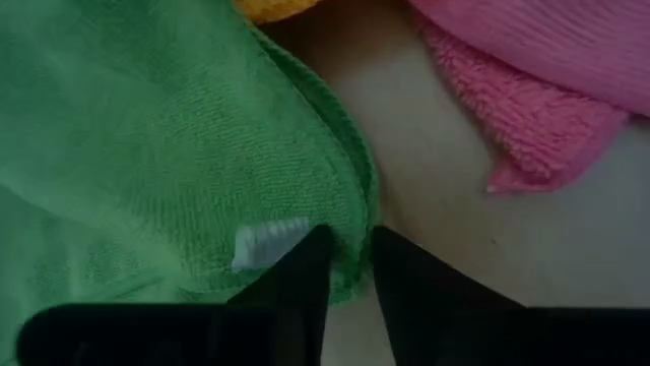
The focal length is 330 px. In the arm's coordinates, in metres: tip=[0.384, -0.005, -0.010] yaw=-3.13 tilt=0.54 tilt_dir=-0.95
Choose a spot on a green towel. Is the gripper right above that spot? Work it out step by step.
Green towel: pixel (179, 137)
Spot straight below the gripper: (357, 243)
Error right in the image ~ -0.064 m
Error up in the image ~ 0.038 m
Image right, in the arm's axes = (cos(yaw), sin(yaw)) = (cos(-3.13), sin(-3.13)) = (-1.000, -0.012)
Image up, in the arm's axes = (-sin(yaw), cos(yaw)) = (0.012, -1.000)
Move = error right * image right + error up * image up = -0.064 * (-1.000, -0.012) + 0.038 * (0.012, -1.000) = (0.064, -0.037) m
New position = tip + move = (0.384, -0.005) + (0.064, -0.037) = (0.448, -0.042) m
Distance to move = sqrt(0.064**2 + (-0.037)**2) = 0.074 m
Lined up (within 0.02 m)? 0.074 >= 0.02, so no
